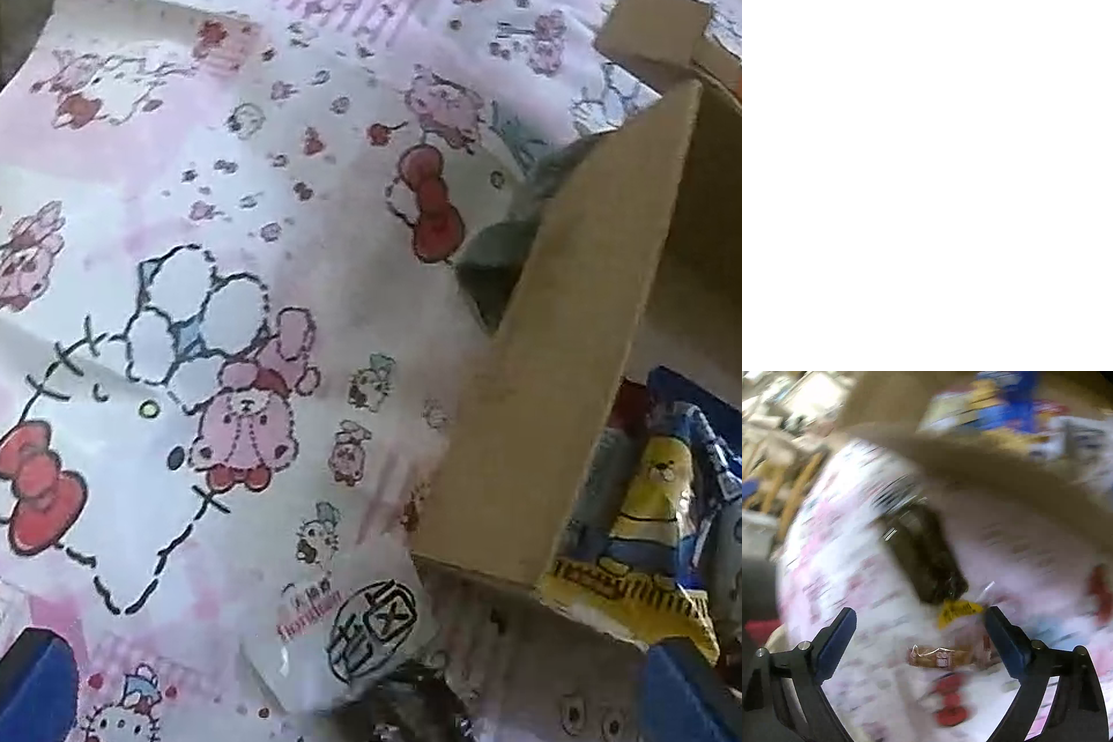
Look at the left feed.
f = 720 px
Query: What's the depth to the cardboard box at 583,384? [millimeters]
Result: 191 millimeters
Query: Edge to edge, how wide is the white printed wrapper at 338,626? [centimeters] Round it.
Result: 4 centimeters
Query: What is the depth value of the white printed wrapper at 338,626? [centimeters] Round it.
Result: 24 centimeters
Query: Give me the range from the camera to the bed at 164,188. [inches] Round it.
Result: 11 inches
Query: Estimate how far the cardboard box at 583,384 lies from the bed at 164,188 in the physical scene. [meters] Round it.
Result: 0.18 meters
